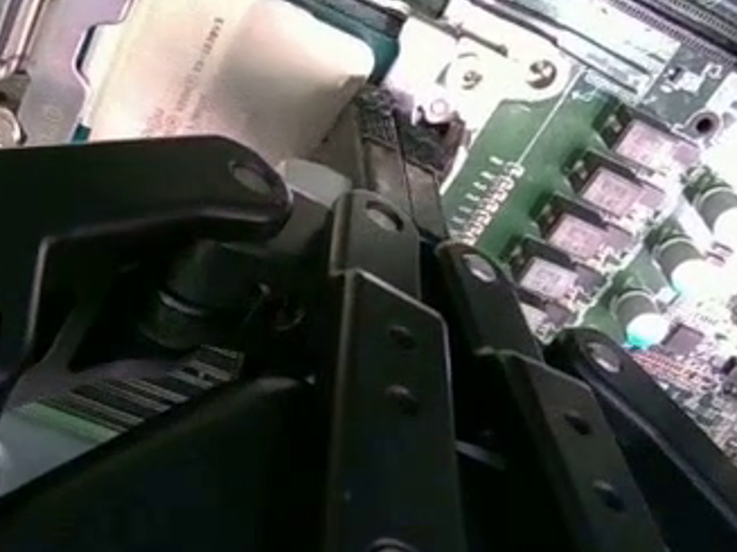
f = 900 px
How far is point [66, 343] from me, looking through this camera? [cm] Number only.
10.0
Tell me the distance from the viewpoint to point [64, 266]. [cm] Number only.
8.9
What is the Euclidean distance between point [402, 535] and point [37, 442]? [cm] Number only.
14.4
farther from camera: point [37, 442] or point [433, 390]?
point [37, 442]
